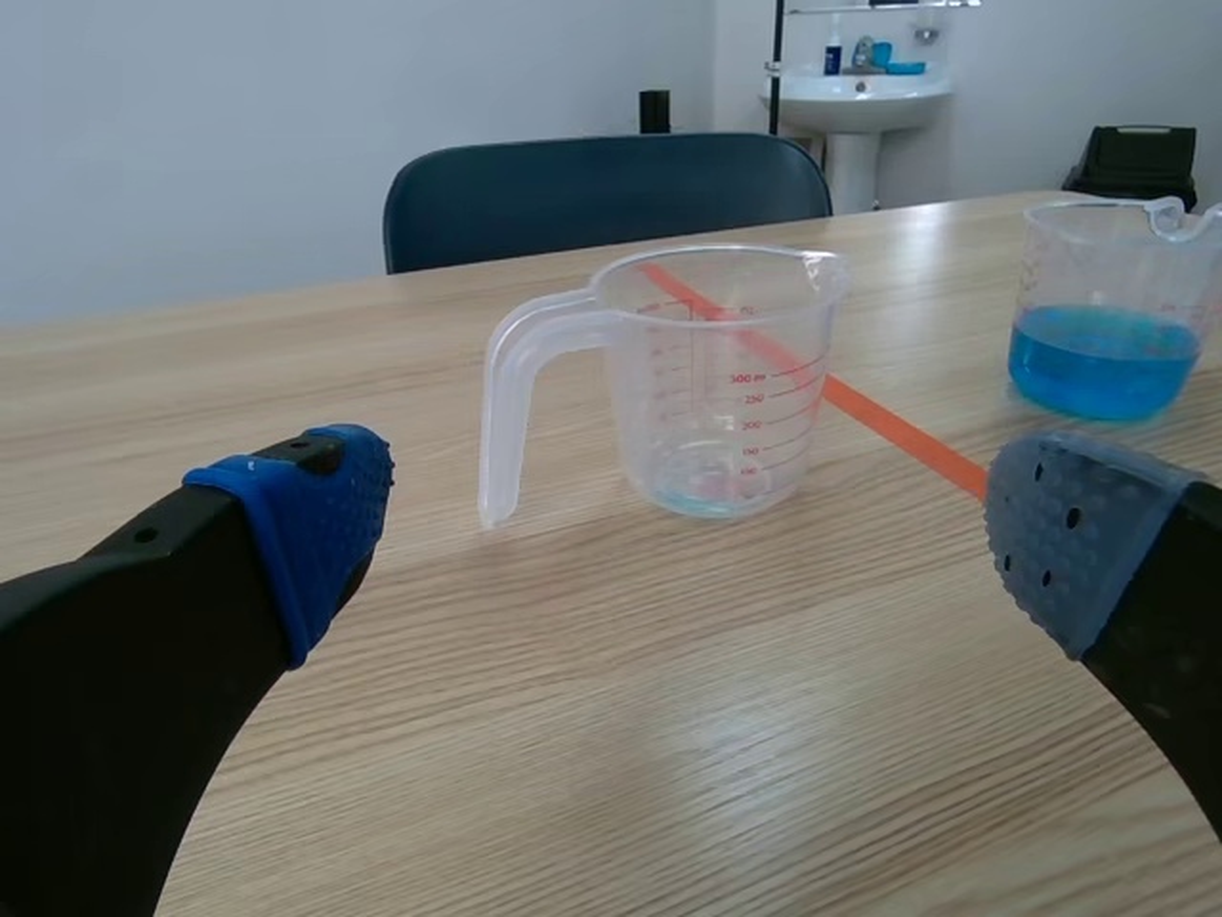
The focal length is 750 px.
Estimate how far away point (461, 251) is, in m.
0.700
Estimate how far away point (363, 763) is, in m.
0.206
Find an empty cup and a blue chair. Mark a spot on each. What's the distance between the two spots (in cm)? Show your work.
Empty cup: at (715, 383), depth ≈ 25.4 cm
Blue chair: at (602, 191), depth ≈ 74.6 cm
Gap in the image plane ≈ 25.3 cm
Depth gap = 74.6 − 25.4 = 49.2 cm
Straight-line distance = √(gap in the image plane² + depth gap²) = √(25.3² + 49.2²) = 55.3 cm
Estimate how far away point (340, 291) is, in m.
0.578
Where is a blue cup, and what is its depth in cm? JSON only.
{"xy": [1119, 304], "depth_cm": 32.4}
